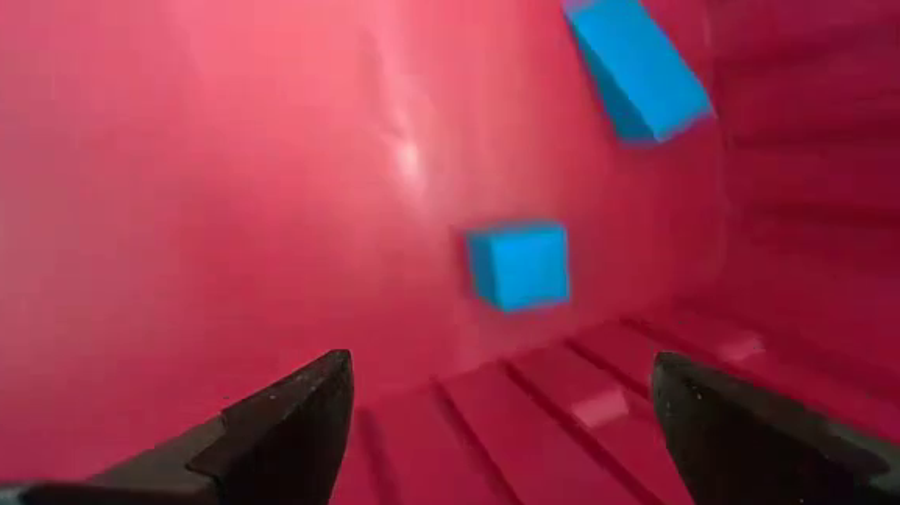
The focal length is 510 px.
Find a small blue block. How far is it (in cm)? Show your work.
Location: (518, 254)
Opposite edges: (473, 275), (567, 258)
Size in the image = √((567 - 473)² + (275 - 258)²) = 96 px
Actual size ≈ 3.8 cm
Depth = focal length × actual size / size in the image = 510 × 3.8 / 96 = 20.2 cm
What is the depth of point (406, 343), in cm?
21.6
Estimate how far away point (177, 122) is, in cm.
17.8
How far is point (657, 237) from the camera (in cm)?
24.2
